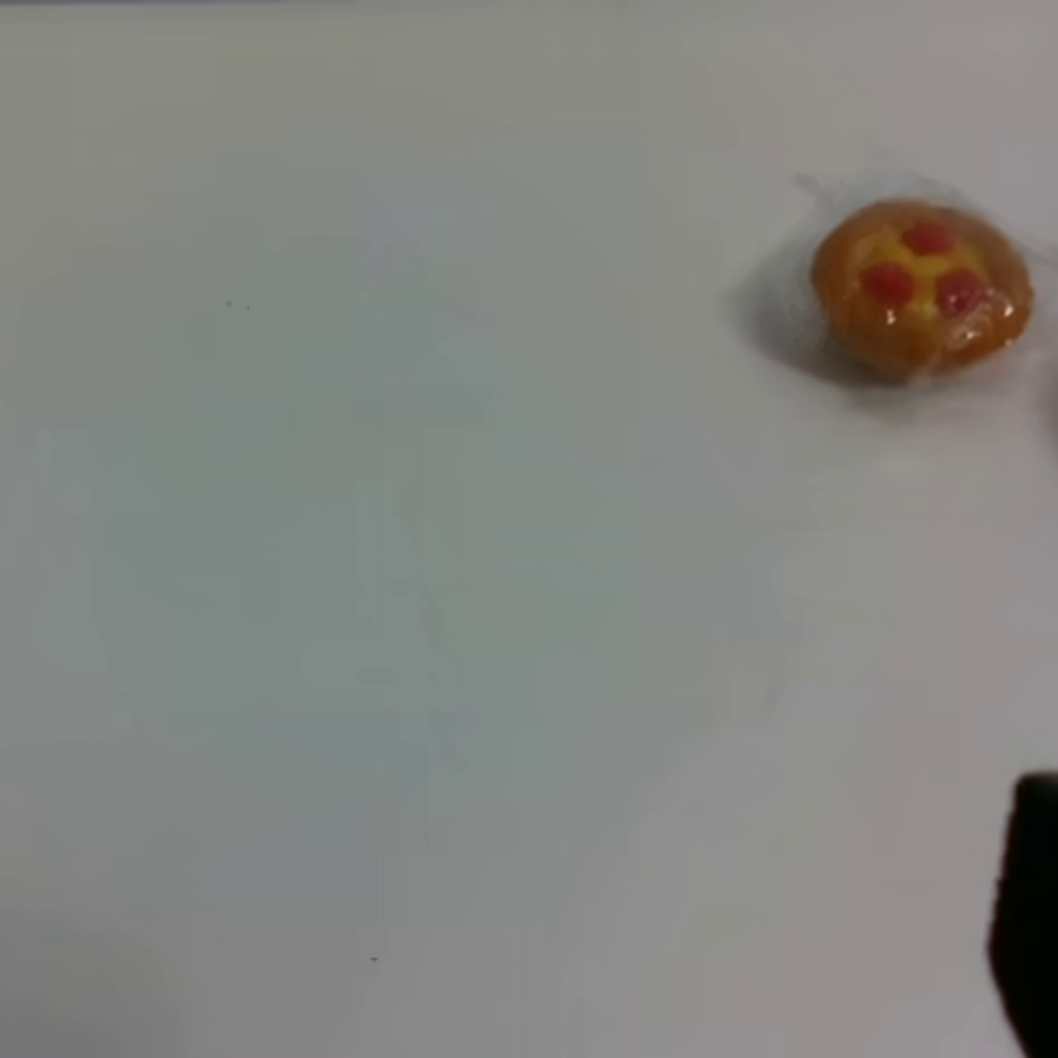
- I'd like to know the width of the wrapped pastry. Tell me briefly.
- Just about 68 mm.
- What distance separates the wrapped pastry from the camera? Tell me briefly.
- Estimated at 435 mm.
